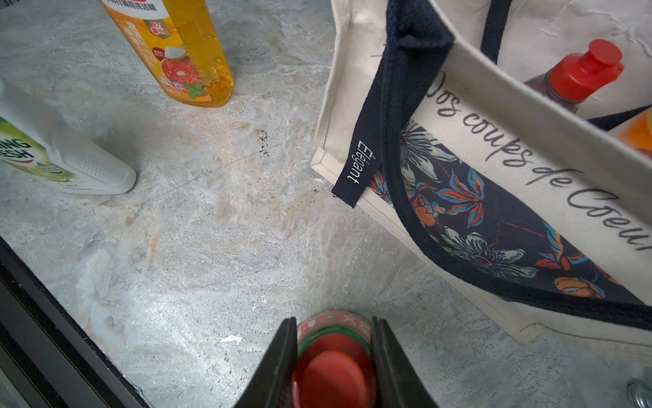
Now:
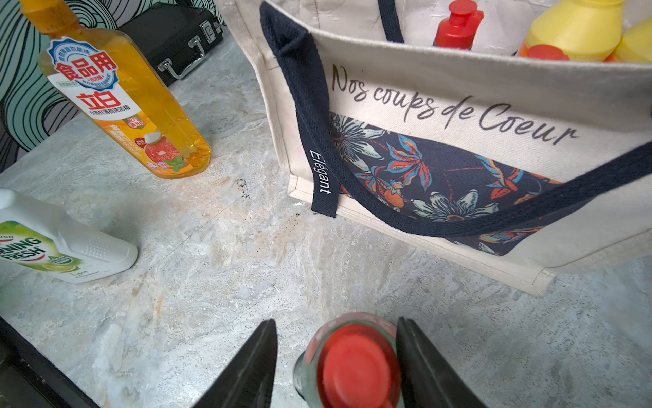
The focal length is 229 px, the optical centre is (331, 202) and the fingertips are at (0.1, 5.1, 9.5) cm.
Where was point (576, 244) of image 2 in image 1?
[587, 324]
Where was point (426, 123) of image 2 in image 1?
[509, 171]
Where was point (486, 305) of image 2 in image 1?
[473, 337]
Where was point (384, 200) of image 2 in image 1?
[415, 215]
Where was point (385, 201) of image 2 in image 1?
[416, 216]
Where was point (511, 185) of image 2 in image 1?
[565, 264]
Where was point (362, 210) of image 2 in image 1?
[389, 213]
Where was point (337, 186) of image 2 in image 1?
[368, 179]
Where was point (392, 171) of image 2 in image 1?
[441, 197]
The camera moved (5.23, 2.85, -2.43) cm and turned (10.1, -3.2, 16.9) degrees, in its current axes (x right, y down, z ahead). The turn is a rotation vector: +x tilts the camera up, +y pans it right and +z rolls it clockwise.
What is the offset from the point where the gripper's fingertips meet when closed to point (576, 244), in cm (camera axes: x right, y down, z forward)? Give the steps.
Same point in image 1: (587, 324)
Lens distortion: small
With the camera's turn undone = (587, 324) rotated by (-10.1, 3.2, -16.9) degrees = (679, 293)
Shift in x = 679 − 576 = 103 px
Pixels from centre = 679 − 331 = 348 px
Depth = (focal length × move right − pixels from centre × move ahead) ÷ shift = (229 × 5.23 − 348 × (-2.43)) ÷ 103 = (1197.67 − (-845.64)) ÷ 103 = 2043.31 ÷ 103 = 19.8 cm
Right of the camera ≈ 21.2 cm
Down from the camera ≈ 3.4 cm
From the fingertips = (right, down, depth) − fingertips = (21.2, 3.4, 19.8) − (0.1, 5.1, 9.5) = (21.1, -1.7, 10.3) cm
Would closing now pinch that exact spot? no
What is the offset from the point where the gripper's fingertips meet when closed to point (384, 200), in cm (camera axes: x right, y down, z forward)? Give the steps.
Same point in image 1: (415, 215)
Lens distortion: small
With the camera's turn undone = (415, 215) rotated by (-10.1, 3.2, -16.9) degrees = (437, 228)
Shift in x = 437 − 384 = 53 px
Pixels from centre = 437 − 331 = 106 px
Depth = (focal length × move right − pixels from centre × move ahead) ÷ shift = (229 × 5.23 − 106 × (-2.43)) ÷ 53 = (1197.67 − (-257.58)) ÷ 53 = 1455.25 ÷ 53 = 27.5 cm
Right of the camera = (x − centre x) × depth ÷ focal length = (384 − 331) × 27.5 ÷ 229 = 6.4 cm
Down from the camera = (y − centre y) × depth ÷ focal length = (200 − 202) × 27.5 ÷ 229 = -0.2 cm
From the fingertips = (right, down, depth) − fingertips = (6.4, -0.2, 27.5) − (0.1, 5.1, 9.5) = (6.3, -5.3, 18.0) cm
Would closing now pinch that exact spot? no
